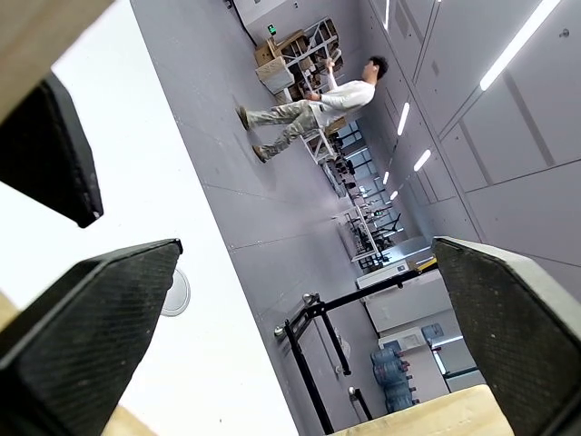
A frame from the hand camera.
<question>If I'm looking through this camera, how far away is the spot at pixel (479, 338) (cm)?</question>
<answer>7.3 centimetres</answer>
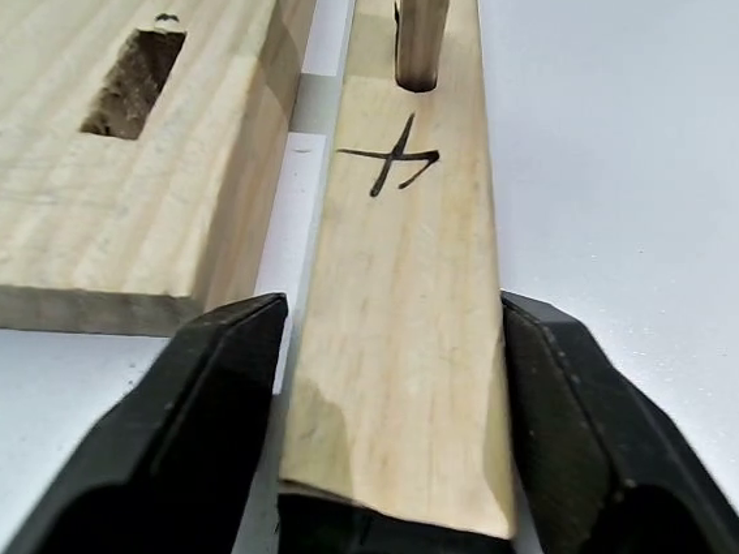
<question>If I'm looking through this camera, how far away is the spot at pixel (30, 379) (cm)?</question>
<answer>9.1 centimetres</answer>
